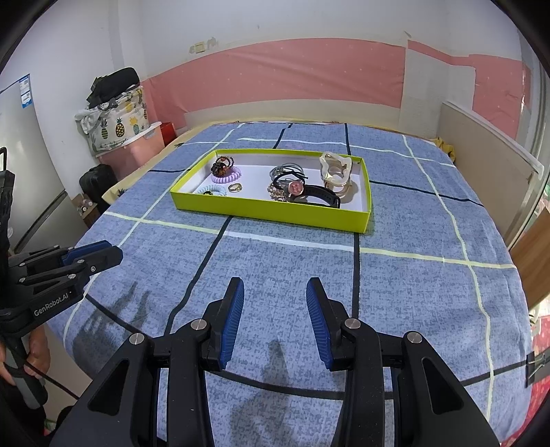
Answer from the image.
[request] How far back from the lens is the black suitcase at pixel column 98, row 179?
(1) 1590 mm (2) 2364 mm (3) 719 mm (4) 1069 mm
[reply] (4)
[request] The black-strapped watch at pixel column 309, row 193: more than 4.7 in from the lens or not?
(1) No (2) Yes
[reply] (2)
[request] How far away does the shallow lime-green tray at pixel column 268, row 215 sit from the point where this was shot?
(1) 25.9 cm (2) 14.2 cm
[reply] (1)
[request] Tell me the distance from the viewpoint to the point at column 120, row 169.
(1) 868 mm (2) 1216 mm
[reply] (2)
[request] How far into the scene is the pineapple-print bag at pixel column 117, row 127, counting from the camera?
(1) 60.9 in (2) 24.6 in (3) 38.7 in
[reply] (3)
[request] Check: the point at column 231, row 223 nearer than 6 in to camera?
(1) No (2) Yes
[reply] (1)
